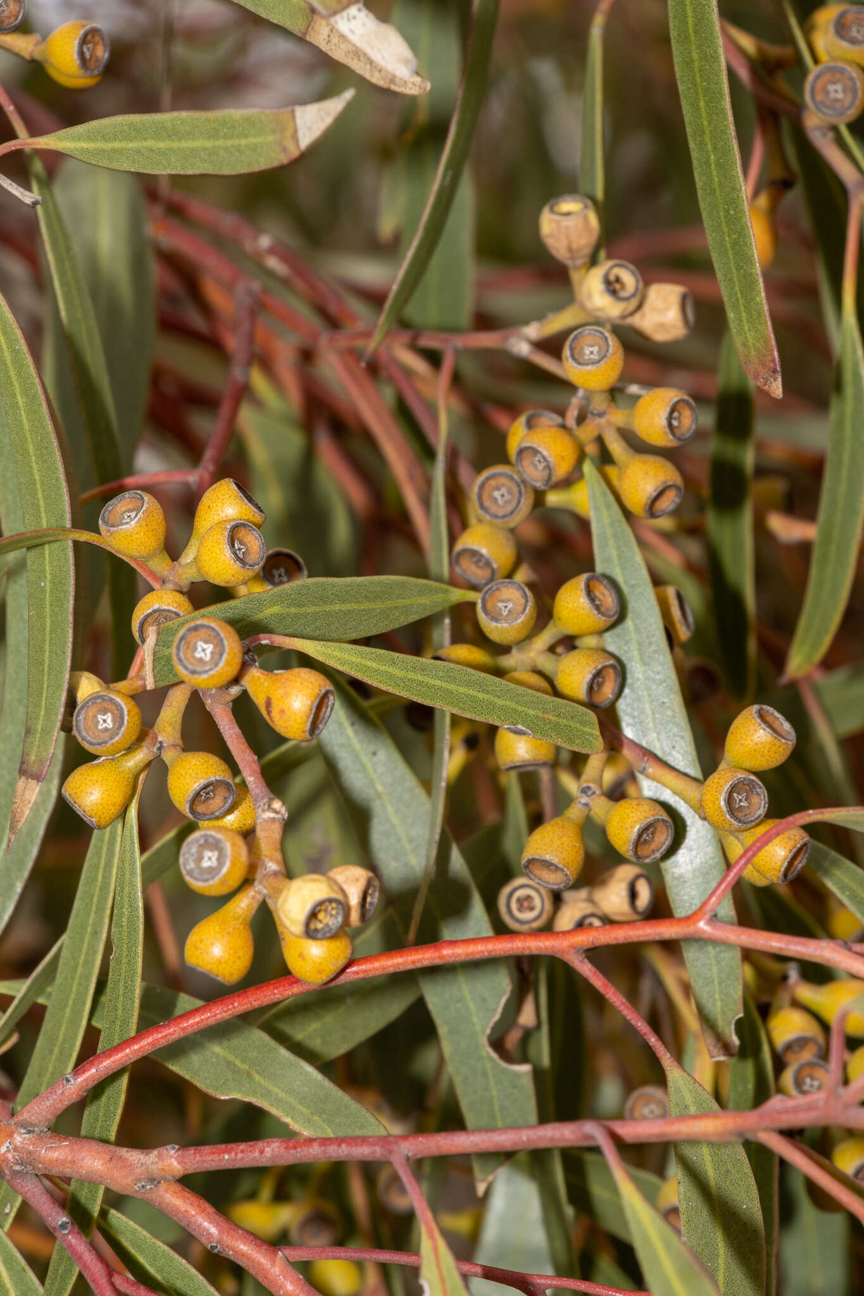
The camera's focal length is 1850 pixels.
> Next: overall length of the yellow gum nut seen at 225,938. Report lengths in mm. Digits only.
11
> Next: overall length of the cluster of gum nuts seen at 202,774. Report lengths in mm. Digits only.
57
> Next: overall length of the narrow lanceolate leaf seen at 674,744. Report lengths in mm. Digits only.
80
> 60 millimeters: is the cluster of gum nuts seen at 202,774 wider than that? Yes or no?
No.
